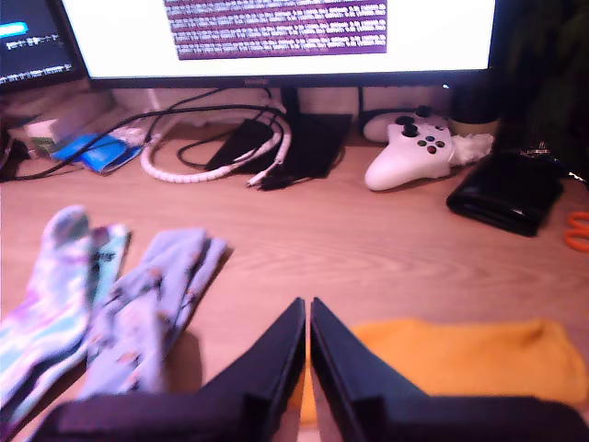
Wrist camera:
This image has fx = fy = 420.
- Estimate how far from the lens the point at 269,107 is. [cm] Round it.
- Close to 64 cm.
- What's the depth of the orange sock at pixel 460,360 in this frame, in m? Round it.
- 0.29 m or so.
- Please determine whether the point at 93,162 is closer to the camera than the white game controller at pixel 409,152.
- Nope.
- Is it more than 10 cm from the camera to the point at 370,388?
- Nope.
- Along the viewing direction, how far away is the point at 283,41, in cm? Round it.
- Approximately 49 cm.
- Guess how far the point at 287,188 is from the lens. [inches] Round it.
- Maybe 21 in.
